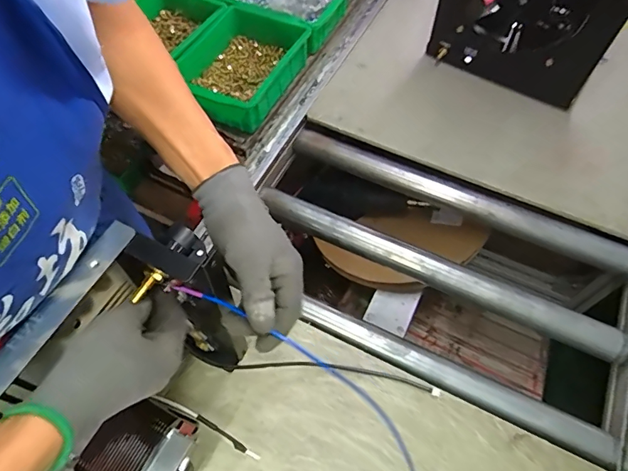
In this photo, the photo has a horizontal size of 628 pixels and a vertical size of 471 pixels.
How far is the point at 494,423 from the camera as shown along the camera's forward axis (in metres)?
0.579

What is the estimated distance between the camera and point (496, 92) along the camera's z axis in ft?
2.991

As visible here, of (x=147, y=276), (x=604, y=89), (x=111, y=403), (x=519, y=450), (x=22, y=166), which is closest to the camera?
(x=22, y=166)

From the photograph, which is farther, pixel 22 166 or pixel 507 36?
pixel 507 36

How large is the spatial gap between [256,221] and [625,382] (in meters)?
0.582

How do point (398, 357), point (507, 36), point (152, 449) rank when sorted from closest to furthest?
point (152, 449)
point (398, 357)
point (507, 36)

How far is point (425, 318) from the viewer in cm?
108.7

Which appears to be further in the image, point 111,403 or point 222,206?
point 222,206

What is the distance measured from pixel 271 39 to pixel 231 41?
0.082m

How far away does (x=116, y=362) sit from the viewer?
1.082 feet

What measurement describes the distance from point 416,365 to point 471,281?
0.159 m

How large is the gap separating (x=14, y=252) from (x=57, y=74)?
105mm

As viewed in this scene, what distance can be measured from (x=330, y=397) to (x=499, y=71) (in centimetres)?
68.5

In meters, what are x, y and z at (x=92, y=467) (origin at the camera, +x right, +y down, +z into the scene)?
(-0.210, 0.220, 0.429)

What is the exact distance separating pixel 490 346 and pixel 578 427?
0.466m

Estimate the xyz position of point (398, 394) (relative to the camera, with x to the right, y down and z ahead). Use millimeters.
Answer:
(109, 204, 590)

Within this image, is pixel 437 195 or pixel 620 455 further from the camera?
pixel 437 195

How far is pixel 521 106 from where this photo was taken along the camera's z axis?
0.896m

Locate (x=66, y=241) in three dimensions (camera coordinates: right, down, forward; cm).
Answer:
(-17.1, 0.4, 30.9)

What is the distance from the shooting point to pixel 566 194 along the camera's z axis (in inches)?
30.22

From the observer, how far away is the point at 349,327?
0.653 m

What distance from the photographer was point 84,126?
296mm

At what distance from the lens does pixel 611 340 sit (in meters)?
0.660
